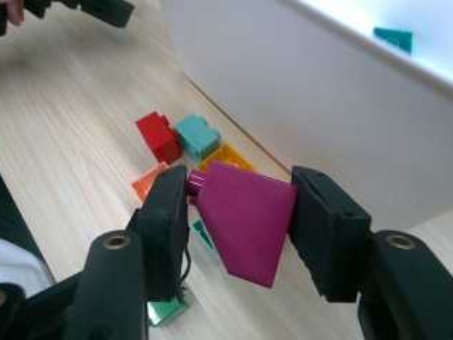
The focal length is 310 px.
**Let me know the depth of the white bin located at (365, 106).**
approx. 12.6 centimeters

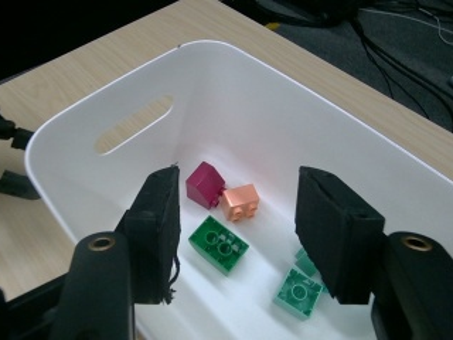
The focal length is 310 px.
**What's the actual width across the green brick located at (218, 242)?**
approx. 3.2 centimeters

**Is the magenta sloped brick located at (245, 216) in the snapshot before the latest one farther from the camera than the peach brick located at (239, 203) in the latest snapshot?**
nope

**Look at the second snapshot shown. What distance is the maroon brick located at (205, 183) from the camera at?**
approx. 31.0 centimeters

